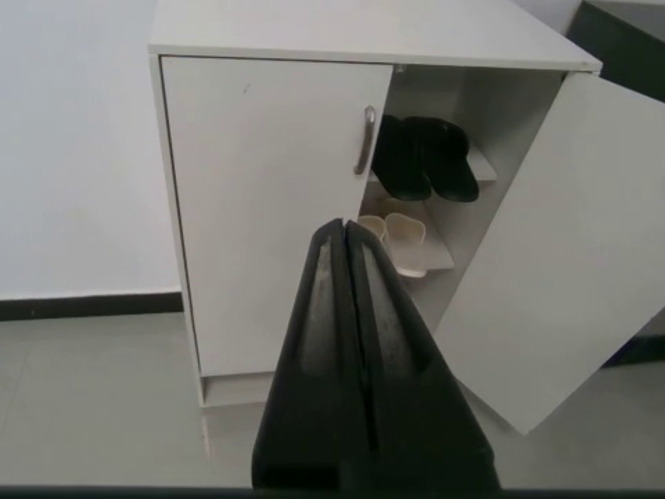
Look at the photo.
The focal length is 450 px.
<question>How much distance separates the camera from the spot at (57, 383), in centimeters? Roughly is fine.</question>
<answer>Around 100 centimeters.</answer>
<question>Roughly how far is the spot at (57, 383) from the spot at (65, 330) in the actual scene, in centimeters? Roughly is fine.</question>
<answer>Around 14 centimeters.</answer>
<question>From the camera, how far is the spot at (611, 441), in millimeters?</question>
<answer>Around 1144 millimeters.</answer>
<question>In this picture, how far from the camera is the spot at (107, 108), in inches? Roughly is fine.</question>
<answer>Around 30 inches.</answer>
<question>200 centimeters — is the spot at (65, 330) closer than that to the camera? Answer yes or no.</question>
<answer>Yes.</answer>
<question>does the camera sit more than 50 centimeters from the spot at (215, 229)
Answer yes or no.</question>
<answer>Yes.</answer>
